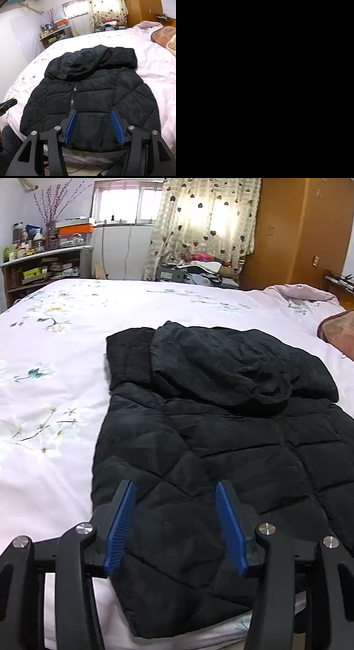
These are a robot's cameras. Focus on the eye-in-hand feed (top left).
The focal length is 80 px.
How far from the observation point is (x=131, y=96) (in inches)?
7.97

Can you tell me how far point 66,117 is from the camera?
21.5 cm

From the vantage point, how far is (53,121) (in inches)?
8.44

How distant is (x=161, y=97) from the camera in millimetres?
195

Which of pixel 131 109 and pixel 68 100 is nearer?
pixel 131 109

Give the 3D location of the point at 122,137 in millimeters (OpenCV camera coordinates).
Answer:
(31, 46, 62)

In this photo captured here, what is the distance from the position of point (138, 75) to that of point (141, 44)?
0.469 m

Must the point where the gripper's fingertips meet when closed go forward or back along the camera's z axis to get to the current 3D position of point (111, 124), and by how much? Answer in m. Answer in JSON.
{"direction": "forward", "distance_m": 0.042}

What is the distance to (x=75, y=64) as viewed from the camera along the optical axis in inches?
13.34

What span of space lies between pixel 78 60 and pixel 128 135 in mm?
337

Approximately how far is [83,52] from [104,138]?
349 mm

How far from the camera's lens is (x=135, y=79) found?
24.3 centimetres

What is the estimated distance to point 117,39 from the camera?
0.670 metres

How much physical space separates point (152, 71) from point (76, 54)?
35.9cm

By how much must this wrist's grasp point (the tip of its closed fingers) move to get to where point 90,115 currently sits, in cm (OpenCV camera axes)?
(-0.4, 2.7, 7.5)

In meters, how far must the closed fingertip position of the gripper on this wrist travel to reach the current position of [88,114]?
0.081

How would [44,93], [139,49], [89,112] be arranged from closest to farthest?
1. [89,112]
2. [44,93]
3. [139,49]

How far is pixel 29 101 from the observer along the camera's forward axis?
0.307 meters

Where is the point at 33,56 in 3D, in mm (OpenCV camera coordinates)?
(-1163, -672, 1404)

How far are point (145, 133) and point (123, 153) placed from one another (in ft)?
0.505

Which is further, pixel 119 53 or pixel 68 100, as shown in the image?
pixel 119 53

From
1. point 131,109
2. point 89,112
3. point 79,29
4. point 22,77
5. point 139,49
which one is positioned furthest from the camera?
point 79,29

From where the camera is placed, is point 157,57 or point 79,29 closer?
point 157,57

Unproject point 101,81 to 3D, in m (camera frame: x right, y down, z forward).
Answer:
(0.043, -0.022, 0.280)

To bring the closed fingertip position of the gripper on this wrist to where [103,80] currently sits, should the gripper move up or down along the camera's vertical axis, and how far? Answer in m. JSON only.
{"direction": "up", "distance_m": 0.066}

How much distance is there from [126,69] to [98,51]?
0.148 metres

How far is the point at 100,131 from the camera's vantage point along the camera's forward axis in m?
0.165
